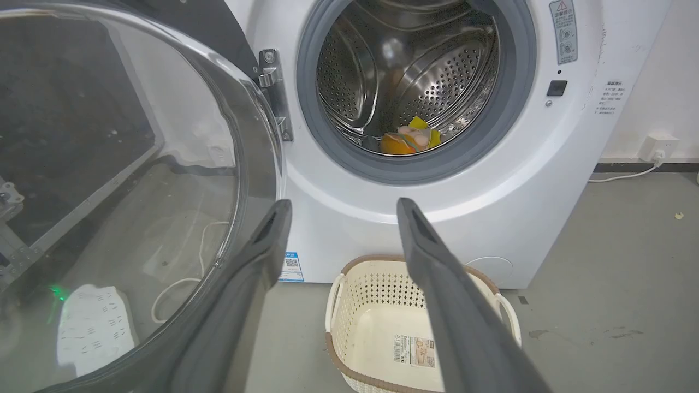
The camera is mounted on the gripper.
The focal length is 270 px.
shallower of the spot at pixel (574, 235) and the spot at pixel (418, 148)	spot at pixel (418, 148)
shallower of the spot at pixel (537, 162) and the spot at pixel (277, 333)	spot at pixel (537, 162)
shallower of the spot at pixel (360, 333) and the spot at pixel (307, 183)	spot at pixel (307, 183)
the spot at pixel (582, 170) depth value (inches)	16.5
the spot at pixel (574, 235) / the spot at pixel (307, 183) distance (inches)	32.0
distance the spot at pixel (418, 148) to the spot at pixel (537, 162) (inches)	10.3
